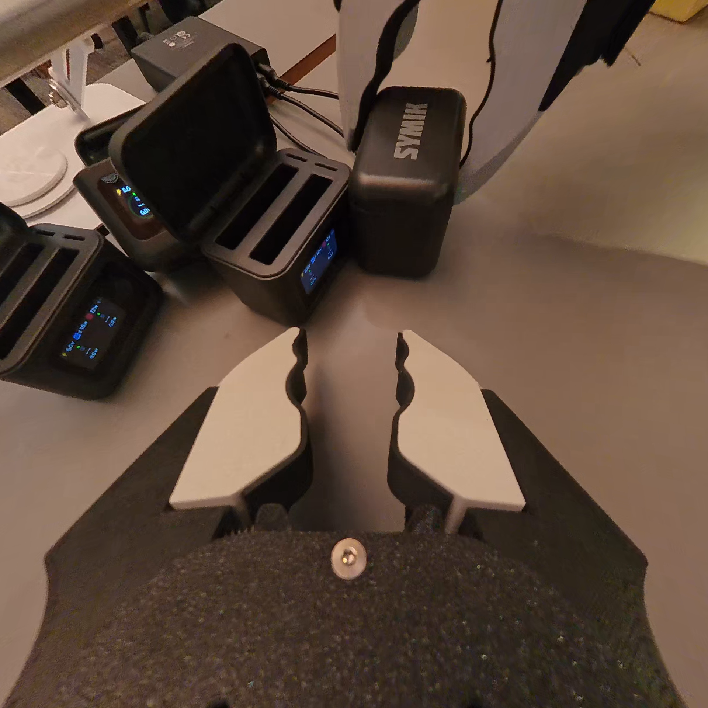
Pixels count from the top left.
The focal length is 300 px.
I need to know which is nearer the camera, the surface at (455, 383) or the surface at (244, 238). surface at (455, 383)
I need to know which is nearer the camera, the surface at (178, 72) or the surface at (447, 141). surface at (447, 141)
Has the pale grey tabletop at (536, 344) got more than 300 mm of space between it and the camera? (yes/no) no
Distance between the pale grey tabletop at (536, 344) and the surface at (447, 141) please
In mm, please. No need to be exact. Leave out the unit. 107
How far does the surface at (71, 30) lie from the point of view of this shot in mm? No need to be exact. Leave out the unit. 133
